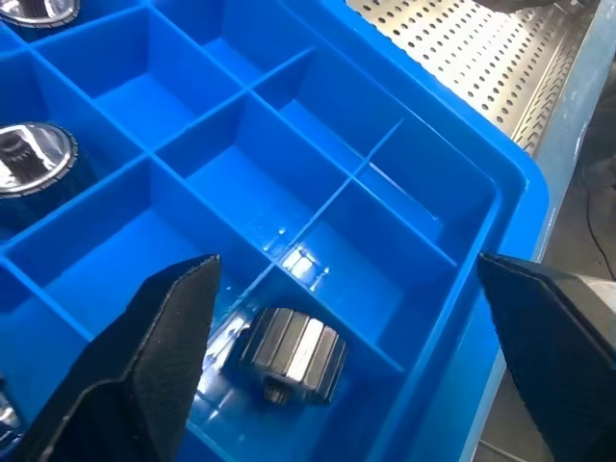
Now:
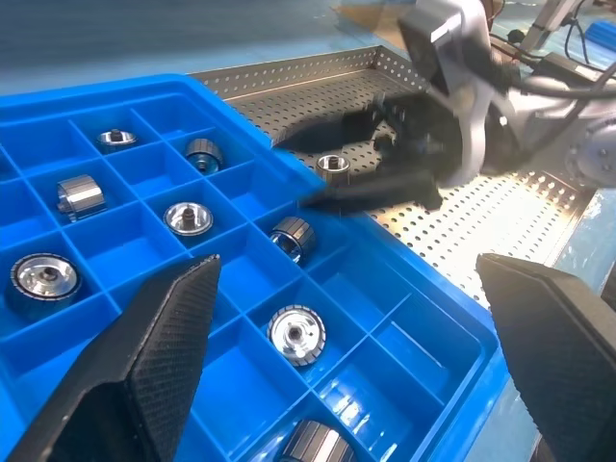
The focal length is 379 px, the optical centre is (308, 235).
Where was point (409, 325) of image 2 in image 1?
[395, 166]
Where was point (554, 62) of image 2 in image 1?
out of view
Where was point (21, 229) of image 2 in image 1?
out of view
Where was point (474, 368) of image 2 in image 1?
[491, 214]
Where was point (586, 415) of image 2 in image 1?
on the gripper
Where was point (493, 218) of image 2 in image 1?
[479, 36]
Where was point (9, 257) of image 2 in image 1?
out of view
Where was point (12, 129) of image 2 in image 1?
out of view
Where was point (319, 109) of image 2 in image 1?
out of view
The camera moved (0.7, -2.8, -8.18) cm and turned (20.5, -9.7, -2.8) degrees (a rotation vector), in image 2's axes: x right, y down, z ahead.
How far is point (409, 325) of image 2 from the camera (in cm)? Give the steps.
Match in image 1: (395, 166)
Lens distortion: small
Without the rotation = (395, 166) rotated by (-20.5, 9.7, 2.8) degrees = (467, 310)
Parallax in x = 467 − 409 = 58 px
Pixels from centre = 467 − 308 = 159 px
Depth = (focal length × move right − pixels from centre × move ahead) / parallax = (379 × 0.7 − 159 × (-8.18)) / 58 = (265.3 − (-1300.62)) / 58 = 1565.92 / 58 = 27.0 cm
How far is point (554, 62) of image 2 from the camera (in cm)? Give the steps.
Match in image 1: out of view, so can't triangulate
Depth by eye ≈ 82.0 cm
